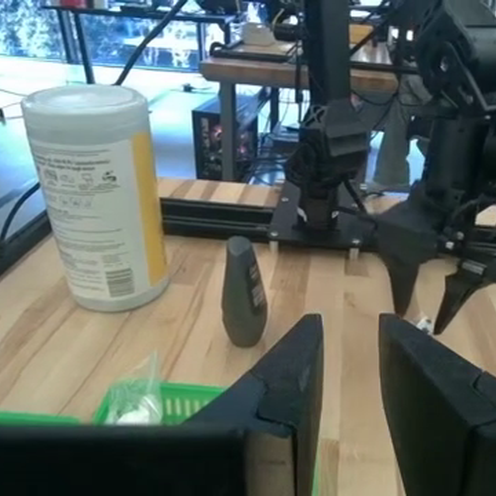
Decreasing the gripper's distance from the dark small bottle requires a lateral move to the left.
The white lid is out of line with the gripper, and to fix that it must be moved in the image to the right.
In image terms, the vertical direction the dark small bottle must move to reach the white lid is up.
